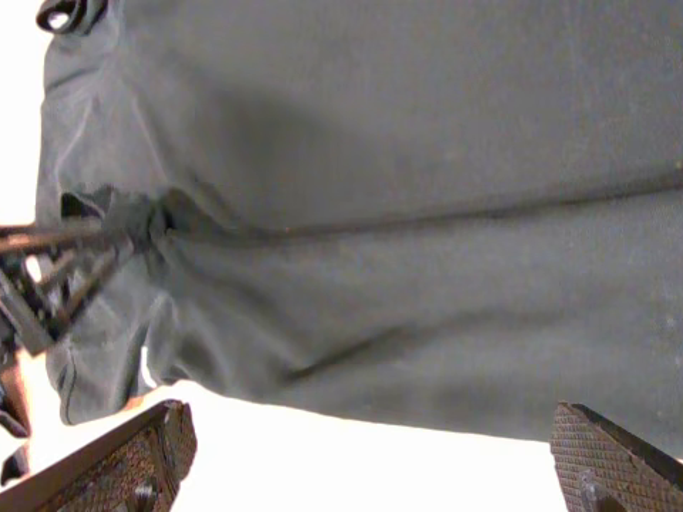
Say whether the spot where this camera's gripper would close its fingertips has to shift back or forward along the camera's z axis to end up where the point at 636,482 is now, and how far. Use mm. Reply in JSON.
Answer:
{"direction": "back", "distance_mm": 31}

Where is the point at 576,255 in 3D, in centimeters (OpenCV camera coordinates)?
(10.9, 0.0, 20.6)

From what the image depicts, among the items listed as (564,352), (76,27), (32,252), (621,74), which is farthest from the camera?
(76,27)

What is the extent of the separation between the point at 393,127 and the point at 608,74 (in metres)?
0.11

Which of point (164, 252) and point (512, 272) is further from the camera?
point (164, 252)

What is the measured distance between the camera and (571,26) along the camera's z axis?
0.20 metres

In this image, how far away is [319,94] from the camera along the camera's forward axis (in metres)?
0.28

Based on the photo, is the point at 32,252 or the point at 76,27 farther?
the point at 76,27

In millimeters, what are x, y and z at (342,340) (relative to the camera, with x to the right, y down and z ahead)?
(1, 53, 287)

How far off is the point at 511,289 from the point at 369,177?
0.10 meters

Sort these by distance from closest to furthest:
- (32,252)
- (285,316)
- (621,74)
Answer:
(621,74), (32,252), (285,316)

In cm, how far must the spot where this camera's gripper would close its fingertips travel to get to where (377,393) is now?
18.7

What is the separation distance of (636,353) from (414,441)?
129 mm

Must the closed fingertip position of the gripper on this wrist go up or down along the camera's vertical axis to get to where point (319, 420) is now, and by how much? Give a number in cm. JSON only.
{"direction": "down", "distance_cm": 7.3}

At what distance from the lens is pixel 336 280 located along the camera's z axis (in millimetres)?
286

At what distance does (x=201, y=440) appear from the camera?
1.231 feet

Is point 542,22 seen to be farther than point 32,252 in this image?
No

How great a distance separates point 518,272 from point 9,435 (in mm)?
589

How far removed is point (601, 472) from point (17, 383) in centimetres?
65.2

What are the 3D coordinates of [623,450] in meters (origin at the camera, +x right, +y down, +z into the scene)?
(0.043, 0.030, 0.068)

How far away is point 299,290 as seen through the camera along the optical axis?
0.30 metres

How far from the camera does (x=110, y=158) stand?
41.6 centimetres

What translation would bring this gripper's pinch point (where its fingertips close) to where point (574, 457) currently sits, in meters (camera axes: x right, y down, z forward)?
(0.037, 0.003, -0.011)

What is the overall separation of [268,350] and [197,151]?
15.6cm

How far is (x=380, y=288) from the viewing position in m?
0.27

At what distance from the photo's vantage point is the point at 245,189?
32.4cm

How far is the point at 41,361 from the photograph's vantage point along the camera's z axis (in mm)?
521
